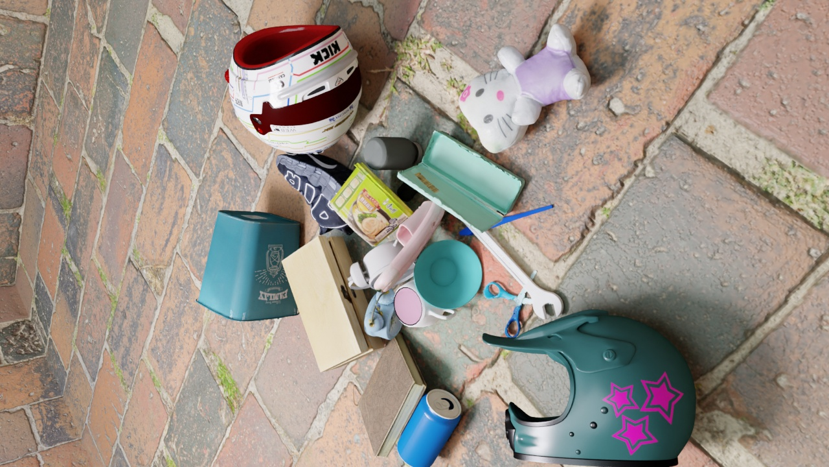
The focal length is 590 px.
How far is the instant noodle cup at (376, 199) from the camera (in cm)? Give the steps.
Opposite edges: (344, 182), (394, 232)
True size across the line of sight ≈ 12.9 cm
Apparent size = √((394 - 344)² + (232 - 182)²) = 71 px
Distance = focal length × true size / apparent size = 590 × 12.9 / 71 = 107.2 cm
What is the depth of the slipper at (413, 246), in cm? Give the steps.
Opposite edges: (433, 202), (376, 290)
True size across the line of sight ≈ 18.0 cm
Apparent size = √((433 - 376)² + (290 - 202)²) = 105 px
Distance = focal length × true size / apparent size = 590 × 18.0 / 105 = 101.1 cm
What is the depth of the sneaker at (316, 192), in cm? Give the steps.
Opposite edges: (322, 154), (322, 234)
True size across the line of sight ≈ 16.7 cm
Apparent size = 234 - 154 = 80 px
Distance = focal length × true size / apparent size = 590 × 16.7 / 80 = 123.2 cm
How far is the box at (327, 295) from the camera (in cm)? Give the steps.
Opposite edges: (307, 242), (353, 360)
True size across the line of sight ≈ 25.7 cm
Apparent size = √((353 - 307)² + (360 - 242)²) = 127 px
Distance = focal length × true size / apparent size = 590 × 25.7 / 127 = 119.4 cm
